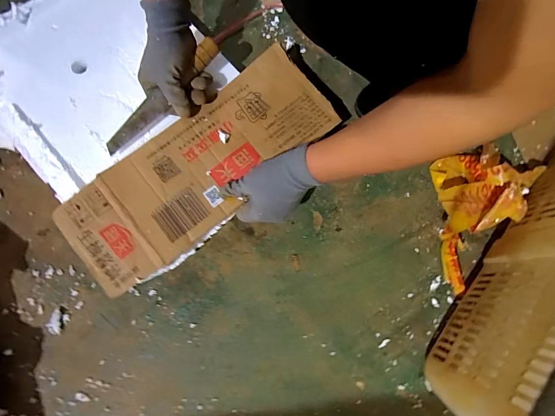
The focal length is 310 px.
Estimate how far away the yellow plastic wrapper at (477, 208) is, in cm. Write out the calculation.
Opposite edges: (457, 154), (457, 295)
Actual size ≈ 19.2 cm
Size in the image = 295 − 154 = 141 px
Depth = focal length × actual size ÷ size in the image = 310 × 19.2 ÷ 141 = 42.2 cm
